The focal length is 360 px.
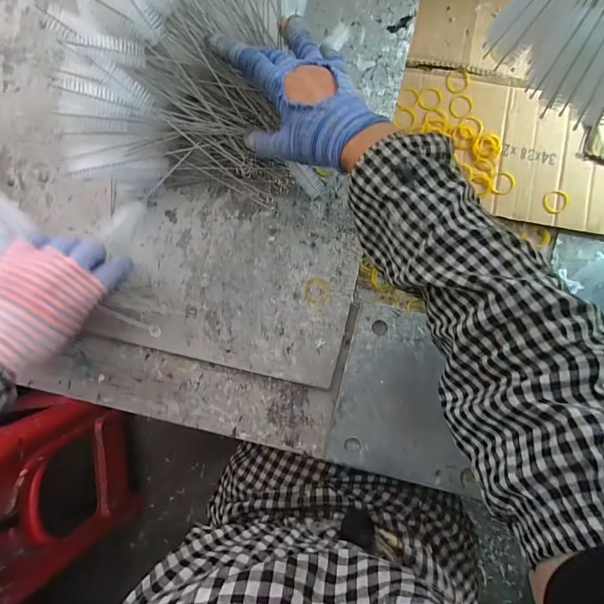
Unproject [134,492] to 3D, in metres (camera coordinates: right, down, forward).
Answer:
(-0.473, 0.537, 1.020)

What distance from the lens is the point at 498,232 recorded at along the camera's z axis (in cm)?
26.3

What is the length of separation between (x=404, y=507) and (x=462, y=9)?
62.3 cm

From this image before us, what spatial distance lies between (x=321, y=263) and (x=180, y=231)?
0.558 ft

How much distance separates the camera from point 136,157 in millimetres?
378

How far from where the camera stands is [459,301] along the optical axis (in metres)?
0.275

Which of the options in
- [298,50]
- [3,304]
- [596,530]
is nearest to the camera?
[596,530]

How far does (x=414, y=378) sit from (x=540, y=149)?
317 millimetres

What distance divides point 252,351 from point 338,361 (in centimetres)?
10.4

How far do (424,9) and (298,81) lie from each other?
0.857 ft

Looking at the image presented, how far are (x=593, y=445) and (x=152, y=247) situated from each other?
0.428 m

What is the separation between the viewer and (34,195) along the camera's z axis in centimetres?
42.5

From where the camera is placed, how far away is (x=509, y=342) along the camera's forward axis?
0.247 m

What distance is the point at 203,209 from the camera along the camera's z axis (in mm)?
429

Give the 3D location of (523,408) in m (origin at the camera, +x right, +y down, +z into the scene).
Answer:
(0.136, 0.065, 0.222)

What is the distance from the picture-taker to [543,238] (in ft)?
1.457

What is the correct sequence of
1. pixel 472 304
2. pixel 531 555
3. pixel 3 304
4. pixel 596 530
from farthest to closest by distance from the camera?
pixel 3 304, pixel 472 304, pixel 531 555, pixel 596 530

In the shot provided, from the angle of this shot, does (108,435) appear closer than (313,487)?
No

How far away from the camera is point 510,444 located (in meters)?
0.235

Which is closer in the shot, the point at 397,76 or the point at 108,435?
the point at 397,76

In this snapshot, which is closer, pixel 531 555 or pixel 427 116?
pixel 531 555

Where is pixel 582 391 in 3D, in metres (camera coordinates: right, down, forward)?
(0.170, 0.054, 0.219)

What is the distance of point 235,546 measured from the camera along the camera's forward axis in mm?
327
